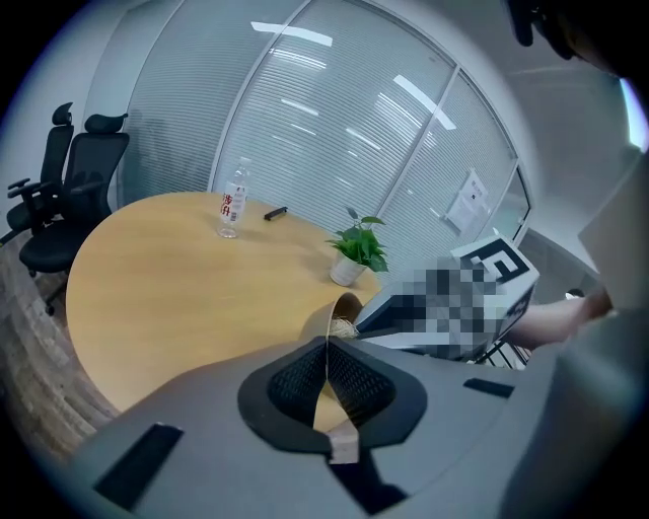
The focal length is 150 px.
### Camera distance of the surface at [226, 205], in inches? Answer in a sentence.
The surface at [226, 205] has a depth from the camera of 14 inches.

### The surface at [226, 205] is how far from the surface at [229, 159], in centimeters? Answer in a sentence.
The segment joining the surface at [229, 159] and the surface at [226, 205] has a length of 72 centimeters.

